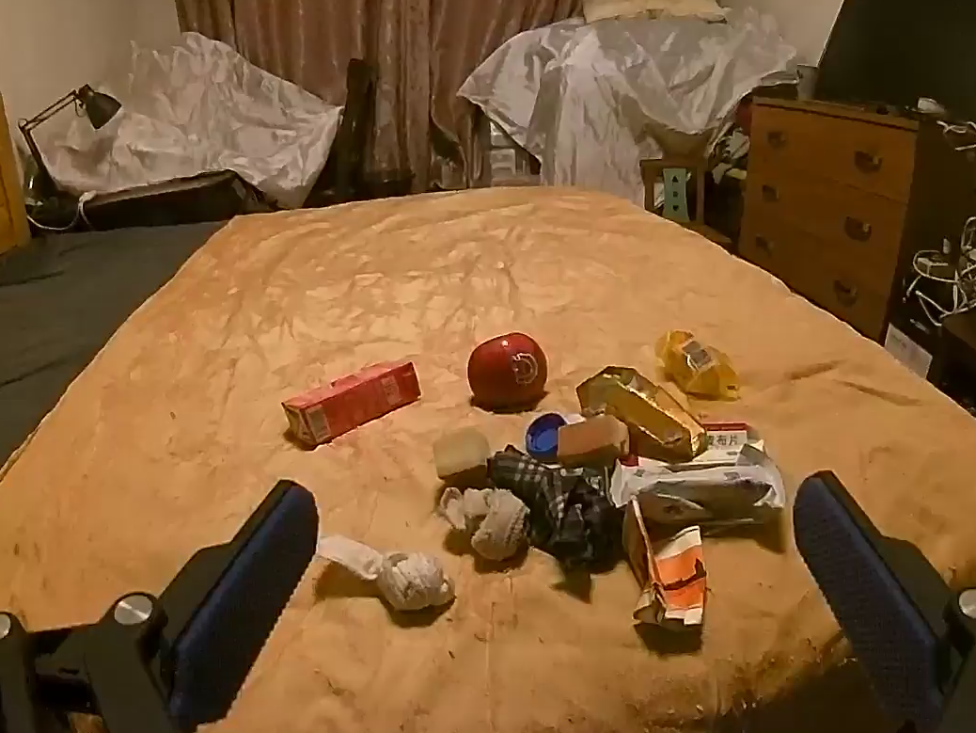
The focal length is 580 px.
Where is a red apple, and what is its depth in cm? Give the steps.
Pixel: (507, 371)
Edge pixels: (468, 381), (546, 366)
Span in the image = sqrt((546 - 468)^2 + (381 - 366)^2) = 79 px
Actual span: about 7.5 cm
Depth = focal length * actual span / span in the image = 580 * 7.5 / 79 = 55.1 cm
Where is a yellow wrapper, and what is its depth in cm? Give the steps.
Pixel: (700, 364)
Edge pixels: (658, 343), (736, 395)
Span in the image = sqrt((736 - 658)^2 + (395 - 343)^2) = 94 px
Actual span: about 9.9 cm
Depth = focal length * actual span / span in the image = 580 * 9.9 / 94 = 61.1 cm
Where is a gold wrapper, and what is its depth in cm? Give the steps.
Pixel: (643, 411)
Edge pixels: (591, 376), (695, 457)
Span in the image = sqrt((695 - 591)^2 + (457 - 376)^2) = 132 px
Actual span: about 11.3 cm
Depth = focal length * actual span / span in the image = 580 * 11.3 / 132 = 49.7 cm
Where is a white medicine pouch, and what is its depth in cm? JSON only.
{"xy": [700, 486], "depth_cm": 39.5}
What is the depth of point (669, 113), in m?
2.037
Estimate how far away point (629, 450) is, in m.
0.464
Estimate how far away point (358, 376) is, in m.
0.540
